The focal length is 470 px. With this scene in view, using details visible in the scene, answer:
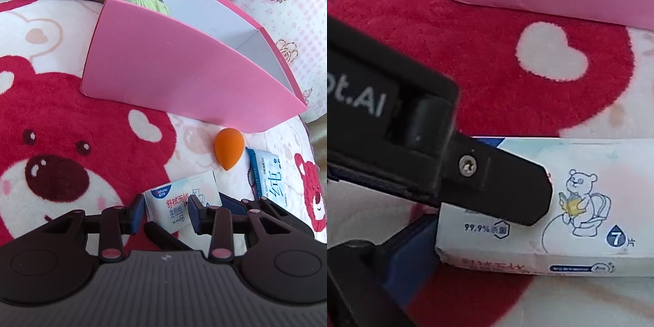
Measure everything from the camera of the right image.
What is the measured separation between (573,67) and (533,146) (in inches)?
2.87

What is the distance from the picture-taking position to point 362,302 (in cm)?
7.6

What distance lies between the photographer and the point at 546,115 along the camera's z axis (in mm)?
187

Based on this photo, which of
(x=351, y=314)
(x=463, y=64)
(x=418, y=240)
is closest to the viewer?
(x=351, y=314)

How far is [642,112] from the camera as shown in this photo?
0.585 ft

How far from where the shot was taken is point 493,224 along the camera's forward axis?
0.432ft

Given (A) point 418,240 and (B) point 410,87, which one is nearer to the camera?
(B) point 410,87

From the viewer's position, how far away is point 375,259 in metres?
0.11

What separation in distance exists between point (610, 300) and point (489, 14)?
15.6 cm

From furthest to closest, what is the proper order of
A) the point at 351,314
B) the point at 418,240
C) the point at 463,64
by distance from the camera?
the point at 463,64 > the point at 418,240 > the point at 351,314

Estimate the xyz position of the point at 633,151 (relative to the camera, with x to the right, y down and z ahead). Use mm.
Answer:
(42, -3, 133)

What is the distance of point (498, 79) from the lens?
0.20 meters

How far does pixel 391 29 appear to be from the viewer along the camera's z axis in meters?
0.24

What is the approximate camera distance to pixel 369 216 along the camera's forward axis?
0.584 ft

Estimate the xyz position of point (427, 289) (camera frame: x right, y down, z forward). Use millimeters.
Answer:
(-22, 43, 156)

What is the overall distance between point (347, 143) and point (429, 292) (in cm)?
9.9

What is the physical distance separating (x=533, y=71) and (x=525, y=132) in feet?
0.11

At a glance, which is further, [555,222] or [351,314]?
[555,222]

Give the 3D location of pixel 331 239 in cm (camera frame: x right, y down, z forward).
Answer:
(-6.3, 3.1, 17.4)

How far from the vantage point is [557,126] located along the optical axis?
0.18 meters

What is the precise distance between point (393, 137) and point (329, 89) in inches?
0.58
